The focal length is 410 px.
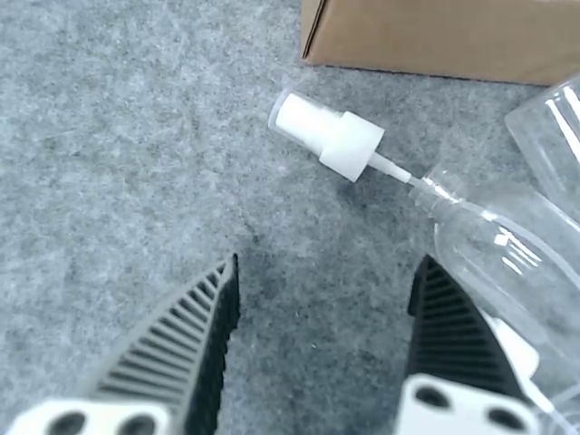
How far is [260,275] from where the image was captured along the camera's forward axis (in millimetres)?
143

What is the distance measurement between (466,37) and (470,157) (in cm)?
4.3

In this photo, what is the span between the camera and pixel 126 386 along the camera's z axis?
8.3 cm

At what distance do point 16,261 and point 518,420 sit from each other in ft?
0.48

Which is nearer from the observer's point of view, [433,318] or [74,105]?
[433,318]

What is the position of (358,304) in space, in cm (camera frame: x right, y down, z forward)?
(2.4, 2.9, 14.5)

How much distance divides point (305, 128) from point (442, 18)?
55 millimetres

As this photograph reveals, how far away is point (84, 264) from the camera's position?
0.455 feet

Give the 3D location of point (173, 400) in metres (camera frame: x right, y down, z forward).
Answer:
(-0.023, 0.035, 0.080)

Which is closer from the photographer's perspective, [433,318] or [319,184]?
[433,318]

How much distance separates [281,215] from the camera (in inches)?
5.82

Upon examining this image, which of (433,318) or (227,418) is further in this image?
(227,418)

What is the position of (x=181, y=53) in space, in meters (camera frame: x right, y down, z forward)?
(-0.041, -0.064, 0.156)

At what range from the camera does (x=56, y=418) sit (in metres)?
0.07

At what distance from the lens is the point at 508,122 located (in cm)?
16.2

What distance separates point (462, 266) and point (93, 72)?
15.3 cm

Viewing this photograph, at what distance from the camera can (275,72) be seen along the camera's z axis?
0.516ft

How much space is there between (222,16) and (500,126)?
0.12 meters

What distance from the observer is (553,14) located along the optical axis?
0.12 meters

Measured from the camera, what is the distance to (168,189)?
0.15m

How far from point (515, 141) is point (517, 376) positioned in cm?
11.2
